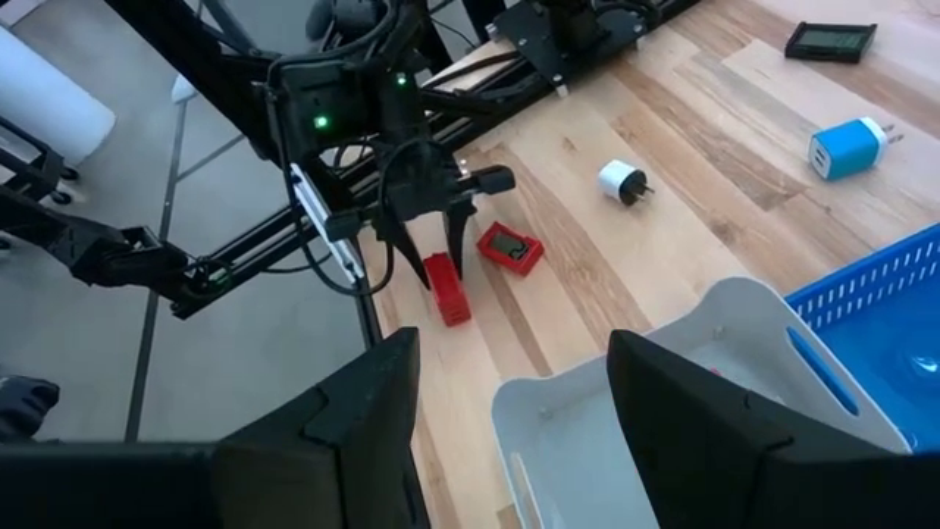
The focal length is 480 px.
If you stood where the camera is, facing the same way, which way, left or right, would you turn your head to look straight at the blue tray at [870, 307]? right
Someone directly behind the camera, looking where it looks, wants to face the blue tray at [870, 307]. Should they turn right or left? right
